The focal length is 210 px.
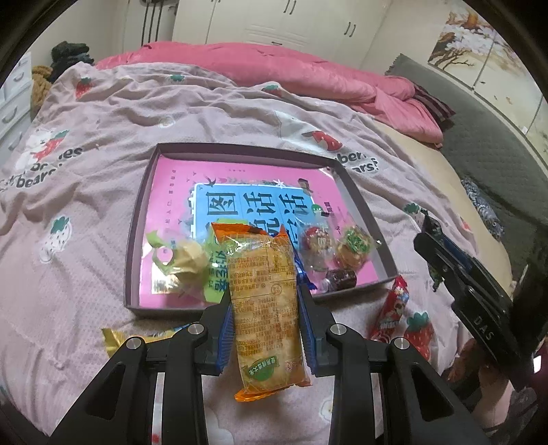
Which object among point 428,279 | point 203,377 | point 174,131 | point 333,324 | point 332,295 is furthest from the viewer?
point 174,131

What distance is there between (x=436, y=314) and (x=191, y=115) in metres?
0.564

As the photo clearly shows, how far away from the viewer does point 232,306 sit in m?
0.098

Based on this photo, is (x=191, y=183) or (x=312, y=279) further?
(x=191, y=183)

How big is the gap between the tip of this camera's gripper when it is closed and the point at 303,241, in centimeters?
10.2

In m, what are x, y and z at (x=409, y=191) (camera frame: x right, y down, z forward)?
(0.302, -0.092, 0.377)

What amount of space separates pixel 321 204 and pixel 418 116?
1300 mm

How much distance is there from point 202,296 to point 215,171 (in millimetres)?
185

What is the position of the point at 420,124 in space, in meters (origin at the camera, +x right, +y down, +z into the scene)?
(0.887, -0.647, 0.881)

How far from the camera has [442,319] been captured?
0.786ft

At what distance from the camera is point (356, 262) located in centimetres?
24.0

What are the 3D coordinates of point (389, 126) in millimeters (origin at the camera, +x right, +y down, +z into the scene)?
(588, -530, 814)

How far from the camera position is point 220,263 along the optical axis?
177 millimetres

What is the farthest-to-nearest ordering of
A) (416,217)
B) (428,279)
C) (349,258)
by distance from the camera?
1. (416,217)
2. (428,279)
3. (349,258)

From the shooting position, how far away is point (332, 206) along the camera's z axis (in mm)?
309

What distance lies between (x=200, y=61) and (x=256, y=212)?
55.1 cm

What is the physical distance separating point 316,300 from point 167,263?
0.145 m

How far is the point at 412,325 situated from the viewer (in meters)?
0.211

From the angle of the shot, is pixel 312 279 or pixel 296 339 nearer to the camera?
pixel 296 339

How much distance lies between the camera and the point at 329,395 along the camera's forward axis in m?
0.158

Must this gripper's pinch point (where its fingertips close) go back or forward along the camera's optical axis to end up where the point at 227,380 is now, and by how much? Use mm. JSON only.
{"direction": "forward", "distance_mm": 19}

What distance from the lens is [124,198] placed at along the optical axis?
0.215 metres

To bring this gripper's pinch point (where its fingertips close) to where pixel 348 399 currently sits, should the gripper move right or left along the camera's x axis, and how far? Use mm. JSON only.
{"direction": "right", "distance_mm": 23}

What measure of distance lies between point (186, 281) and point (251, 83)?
0.617 m

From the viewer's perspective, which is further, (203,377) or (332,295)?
(332,295)

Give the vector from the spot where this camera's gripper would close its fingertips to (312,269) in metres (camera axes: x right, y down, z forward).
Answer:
(0.045, 0.002, 0.087)

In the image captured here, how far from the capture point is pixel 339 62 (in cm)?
193.1
